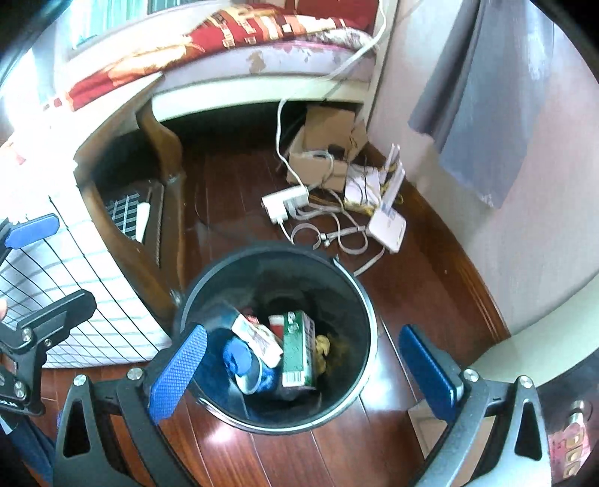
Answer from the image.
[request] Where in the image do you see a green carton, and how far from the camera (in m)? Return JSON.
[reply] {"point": [298, 350], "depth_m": 0.36}
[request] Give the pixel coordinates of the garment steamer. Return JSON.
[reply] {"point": null}
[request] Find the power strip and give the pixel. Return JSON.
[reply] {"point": [286, 202]}
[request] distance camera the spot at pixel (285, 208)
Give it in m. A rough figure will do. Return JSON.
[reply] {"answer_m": 0.63}
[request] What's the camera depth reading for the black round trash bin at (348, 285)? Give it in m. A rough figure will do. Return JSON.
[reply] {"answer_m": 0.29}
